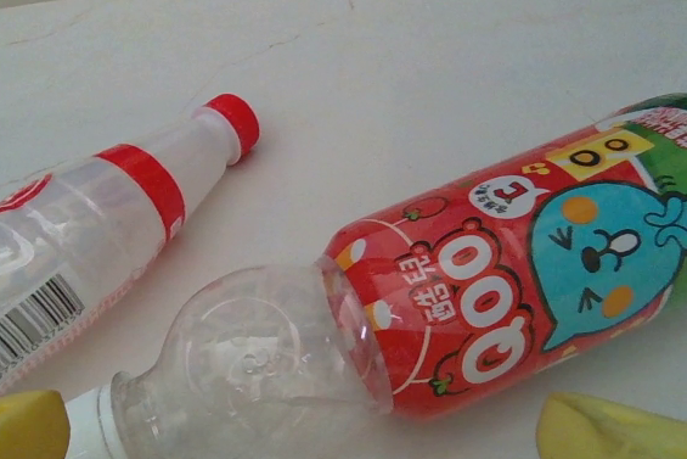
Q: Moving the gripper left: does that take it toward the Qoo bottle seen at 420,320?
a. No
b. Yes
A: a
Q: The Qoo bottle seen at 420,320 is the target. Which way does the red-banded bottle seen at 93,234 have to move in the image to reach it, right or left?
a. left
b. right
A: b
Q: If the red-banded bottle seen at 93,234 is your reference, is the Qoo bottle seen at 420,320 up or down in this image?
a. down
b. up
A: a
